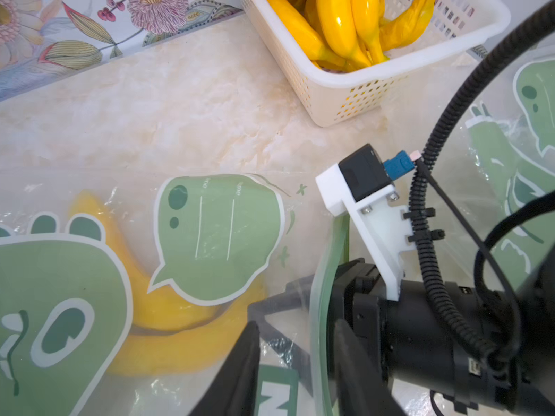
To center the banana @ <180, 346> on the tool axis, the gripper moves 4.1 in left and 4.4 in down.
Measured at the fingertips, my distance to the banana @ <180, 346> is 6.6 in.
